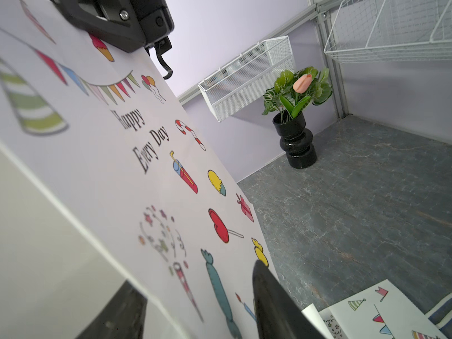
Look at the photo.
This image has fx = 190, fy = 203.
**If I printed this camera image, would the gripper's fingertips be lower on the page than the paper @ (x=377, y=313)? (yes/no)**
No

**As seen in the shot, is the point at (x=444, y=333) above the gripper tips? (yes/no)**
No

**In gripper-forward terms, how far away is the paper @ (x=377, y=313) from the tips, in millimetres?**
122

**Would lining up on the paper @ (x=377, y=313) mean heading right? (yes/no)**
Yes

